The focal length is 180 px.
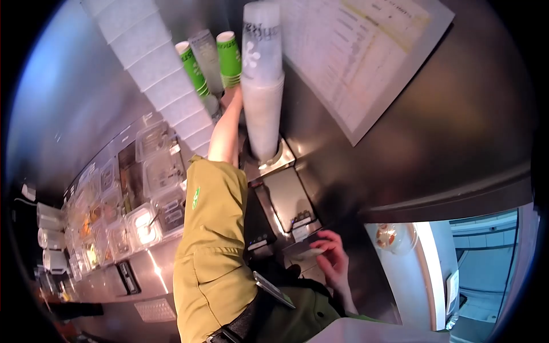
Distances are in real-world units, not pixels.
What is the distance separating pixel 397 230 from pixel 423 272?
0.489 ft

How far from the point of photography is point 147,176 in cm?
55.0

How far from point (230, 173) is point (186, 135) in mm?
169

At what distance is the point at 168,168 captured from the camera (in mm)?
579

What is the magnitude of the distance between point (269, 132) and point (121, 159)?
0.934 m

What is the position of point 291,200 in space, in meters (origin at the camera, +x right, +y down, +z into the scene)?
(0.043, 0.083, 0.525)

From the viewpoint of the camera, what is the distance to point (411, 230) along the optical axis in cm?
27.6

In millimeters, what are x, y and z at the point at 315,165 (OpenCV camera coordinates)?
(127, -22, 573)

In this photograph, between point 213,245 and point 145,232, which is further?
point 145,232

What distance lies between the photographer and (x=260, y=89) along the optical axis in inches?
12.21

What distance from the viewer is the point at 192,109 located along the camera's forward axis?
0.905ft

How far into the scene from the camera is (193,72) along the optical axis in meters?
0.422

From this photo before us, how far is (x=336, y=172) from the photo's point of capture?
0.537m

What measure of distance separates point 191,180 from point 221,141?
89 mm

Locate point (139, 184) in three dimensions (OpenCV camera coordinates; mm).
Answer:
(-734, 63, 730)

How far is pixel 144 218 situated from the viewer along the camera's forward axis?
500 millimetres

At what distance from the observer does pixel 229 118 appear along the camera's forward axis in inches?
13.62

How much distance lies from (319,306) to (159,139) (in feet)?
2.431

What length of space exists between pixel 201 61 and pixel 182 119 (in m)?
0.372
